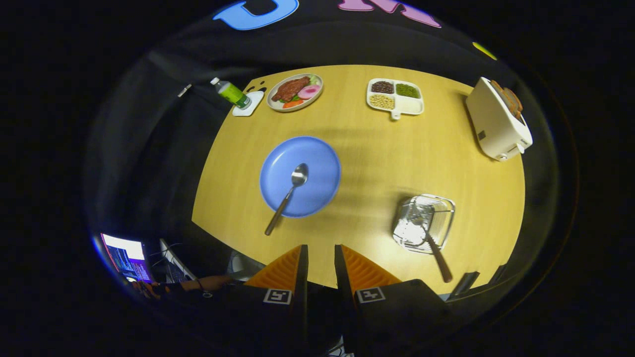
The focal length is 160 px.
camera-to-spoon near <289, 194> distance	37 cm
range to the point at <390, 119>	36 cm
the spoon near <289, 194> to the blue plate near <320, 173> dist	9 cm
the point at <268, 273> or the point at <412, 166> nearer camera	the point at <268, 273>
